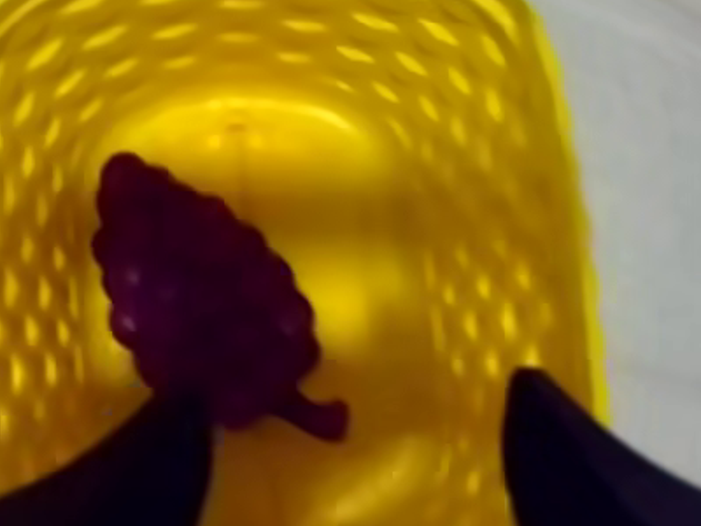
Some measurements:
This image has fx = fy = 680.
1. In terms of depth, which comes first from the camera: the yellow basket @ (477, 174) or the surface at (318, 146)?
[a] the surface at (318, 146)
[b] the yellow basket @ (477, 174)
[b] the yellow basket @ (477, 174)
2. distance from camera to the surface at (72, 265)?
[a] 39.7 cm
[b] 65.4 cm
[c] 24.1 cm
[d] 14.6 cm
[c] 24.1 cm
3. Along the viewing direction, how far away is the surface at (400, 49)?
[a] 23.8 cm
[b] 81.1 cm
[c] 43.9 cm
[d] 12.9 cm
[a] 23.8 cm
4. From where this photo was taken, how far away is the surface at (65, 90)?
[a] 21.5 cm
[b] 44.6 cm
[c] 92.2 cm
[a] 21.5 cm
5. I want to know how far the surface at (232, 497) is from the camera.
[a] 24.9 cm
[b] 6.4 cm
[c] 3.3 cm
[d] 12.6 cm
[a] 24.9 cm
